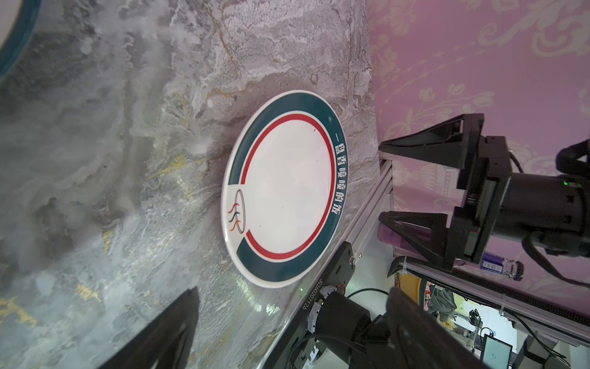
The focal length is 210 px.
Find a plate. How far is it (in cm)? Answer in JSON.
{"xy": [285, 180], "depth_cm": 20.9}
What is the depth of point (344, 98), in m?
0.278
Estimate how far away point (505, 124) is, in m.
0.313
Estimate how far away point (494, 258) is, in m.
0.335
